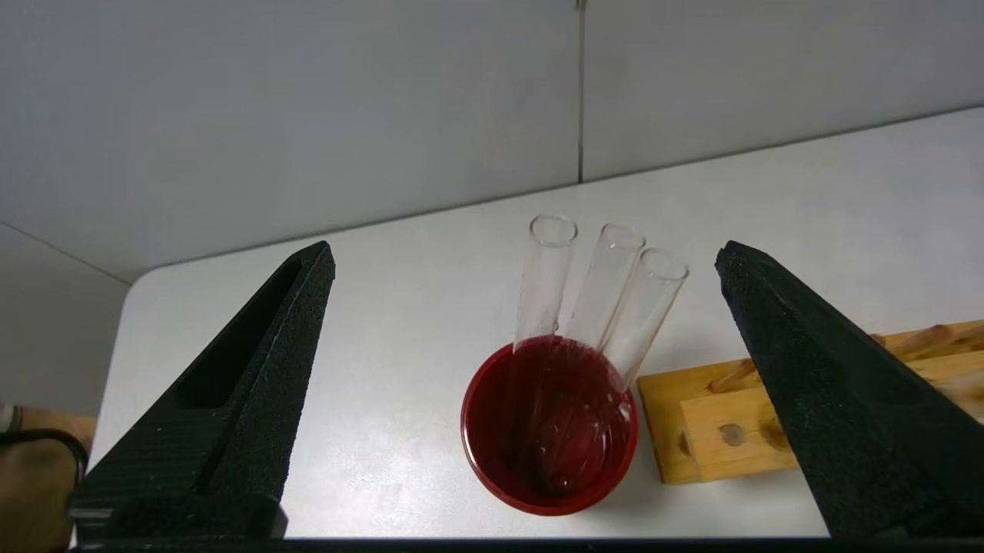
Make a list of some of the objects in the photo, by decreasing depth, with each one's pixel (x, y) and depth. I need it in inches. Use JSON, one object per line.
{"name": "red cup", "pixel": [548, 428], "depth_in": 11.3}
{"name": "wooden test tube rack", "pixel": [719, 421], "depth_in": 8.7}

